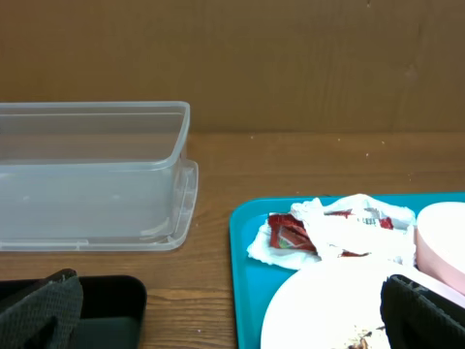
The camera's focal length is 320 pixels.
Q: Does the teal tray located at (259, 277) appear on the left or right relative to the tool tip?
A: Right
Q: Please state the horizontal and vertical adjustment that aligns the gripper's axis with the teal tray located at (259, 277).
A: 0.025 m to the right and 0.149 m down
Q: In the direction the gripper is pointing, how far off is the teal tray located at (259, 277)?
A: 0.158 m
